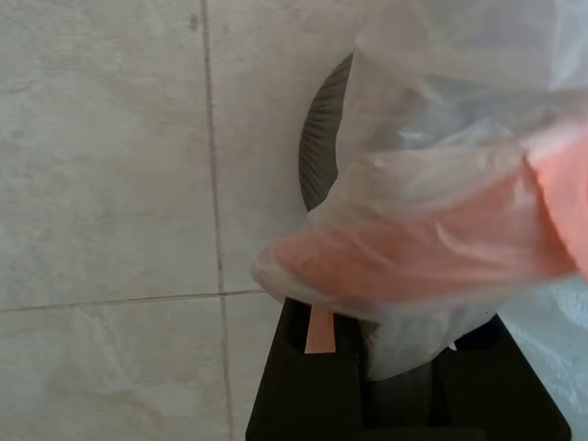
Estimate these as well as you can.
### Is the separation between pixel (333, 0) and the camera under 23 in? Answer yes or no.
Yes.

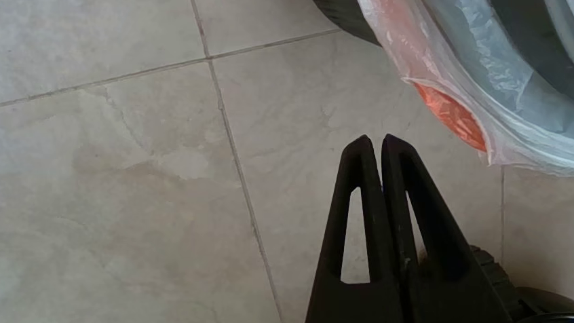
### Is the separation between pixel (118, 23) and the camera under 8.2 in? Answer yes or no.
No.

